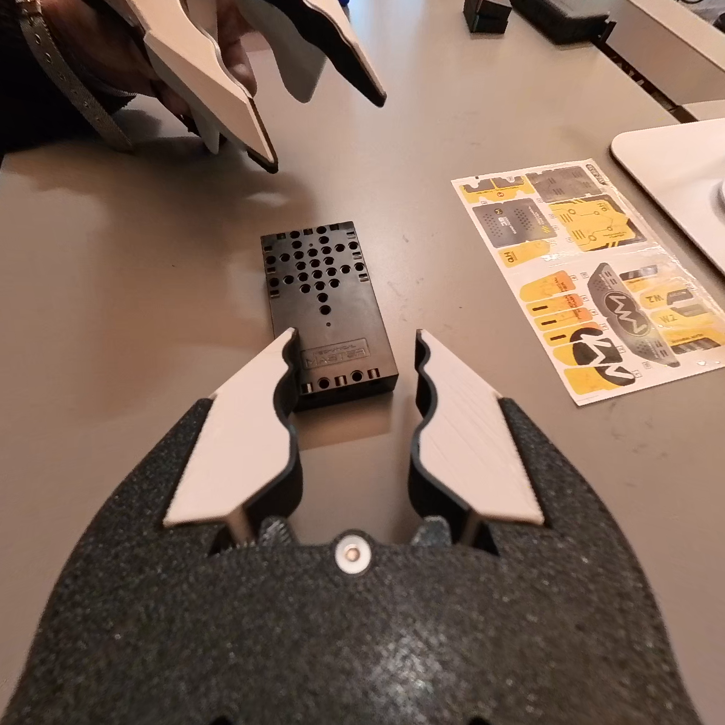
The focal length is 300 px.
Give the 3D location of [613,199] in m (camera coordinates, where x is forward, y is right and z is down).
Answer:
(0.241, 0.199, -0.129)

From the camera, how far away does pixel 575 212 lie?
23.3 centimetres

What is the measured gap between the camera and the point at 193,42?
12.7 centimetres

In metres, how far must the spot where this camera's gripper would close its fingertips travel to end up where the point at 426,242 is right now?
0.105

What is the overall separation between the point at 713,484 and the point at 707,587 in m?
0.049

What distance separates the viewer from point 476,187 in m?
0.241

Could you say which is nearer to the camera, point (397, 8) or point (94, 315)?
point (94, 315)

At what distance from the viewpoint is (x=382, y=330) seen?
15.7 cm

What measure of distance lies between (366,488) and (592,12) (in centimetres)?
53.6

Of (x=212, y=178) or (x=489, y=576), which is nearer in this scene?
(x=489, y=576)

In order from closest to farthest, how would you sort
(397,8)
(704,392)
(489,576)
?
1. (489,576)
2. (704,392)
3. (397,8)

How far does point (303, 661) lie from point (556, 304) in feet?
0.723

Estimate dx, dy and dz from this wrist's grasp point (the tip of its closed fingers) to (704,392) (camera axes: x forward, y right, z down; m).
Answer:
(0.023, 0.197, 0.032)

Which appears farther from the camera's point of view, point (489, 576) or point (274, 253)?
point (274, 253)

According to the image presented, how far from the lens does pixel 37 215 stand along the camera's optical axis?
21.3cm

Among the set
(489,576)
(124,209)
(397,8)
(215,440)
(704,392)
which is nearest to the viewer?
(489,576)

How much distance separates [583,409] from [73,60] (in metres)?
0.391

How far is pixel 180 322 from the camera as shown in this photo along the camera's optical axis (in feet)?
0.600

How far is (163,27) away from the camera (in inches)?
4.89

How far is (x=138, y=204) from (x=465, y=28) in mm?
411

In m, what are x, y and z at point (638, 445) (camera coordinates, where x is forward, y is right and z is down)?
(0.162, 0.147, 0.044)

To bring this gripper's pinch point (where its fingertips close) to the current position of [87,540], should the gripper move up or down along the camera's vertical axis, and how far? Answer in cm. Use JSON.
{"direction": "down", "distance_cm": 4.9}

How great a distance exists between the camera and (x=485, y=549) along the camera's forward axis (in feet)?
0.211

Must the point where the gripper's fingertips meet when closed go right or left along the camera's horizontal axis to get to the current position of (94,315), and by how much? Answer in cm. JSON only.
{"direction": "left", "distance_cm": 16.1}

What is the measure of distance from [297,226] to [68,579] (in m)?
0.213

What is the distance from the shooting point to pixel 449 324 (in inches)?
7.45

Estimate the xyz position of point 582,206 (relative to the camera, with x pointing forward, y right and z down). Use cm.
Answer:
(23.6, 17.0, -12.1)
